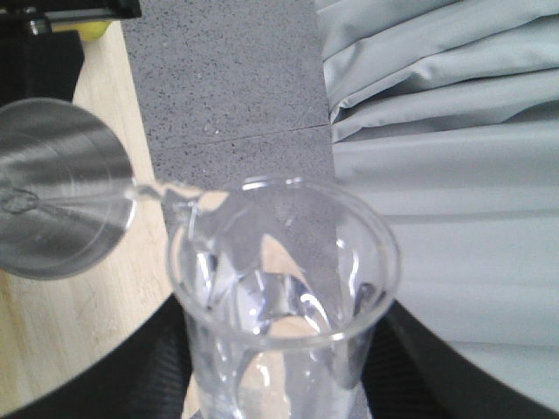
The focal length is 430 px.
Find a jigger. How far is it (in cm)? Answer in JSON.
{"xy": [61, 154], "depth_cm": 11.9}
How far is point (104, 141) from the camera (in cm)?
12.1
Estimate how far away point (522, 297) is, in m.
0.517
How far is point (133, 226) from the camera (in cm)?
30.2
